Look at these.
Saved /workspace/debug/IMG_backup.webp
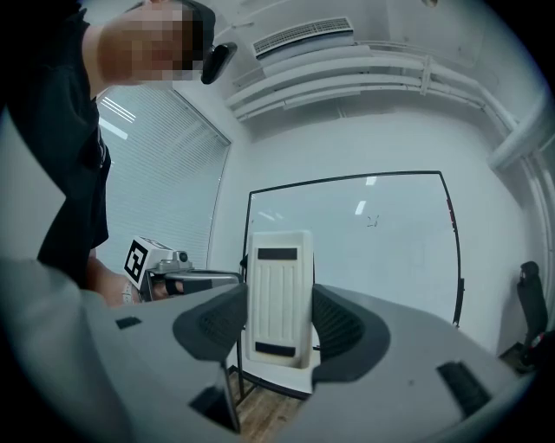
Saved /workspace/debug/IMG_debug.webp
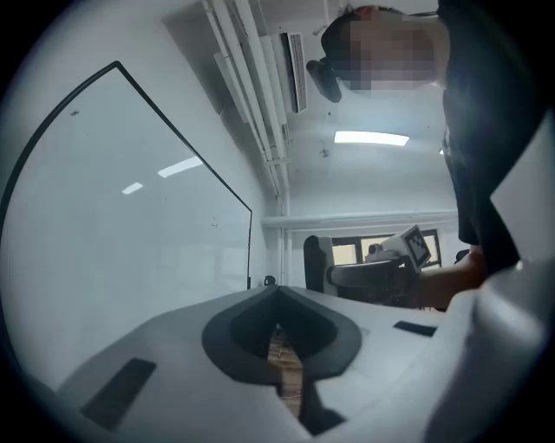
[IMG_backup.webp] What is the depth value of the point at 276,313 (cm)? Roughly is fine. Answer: 10 cm
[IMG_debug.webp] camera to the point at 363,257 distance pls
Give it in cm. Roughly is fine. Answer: 276 cm
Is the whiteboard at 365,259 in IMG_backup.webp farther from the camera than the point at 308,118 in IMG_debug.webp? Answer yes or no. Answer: No
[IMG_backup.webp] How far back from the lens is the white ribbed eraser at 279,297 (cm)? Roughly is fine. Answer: 10 cm
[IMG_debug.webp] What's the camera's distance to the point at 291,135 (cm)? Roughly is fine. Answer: 213 cm
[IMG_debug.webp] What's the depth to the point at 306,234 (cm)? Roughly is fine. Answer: 278 cm
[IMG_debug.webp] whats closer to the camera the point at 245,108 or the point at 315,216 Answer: The point at 245,108
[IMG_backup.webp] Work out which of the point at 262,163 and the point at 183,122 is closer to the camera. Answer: The point at 183,122
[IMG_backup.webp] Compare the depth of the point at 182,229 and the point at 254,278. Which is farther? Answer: The point at 182,229
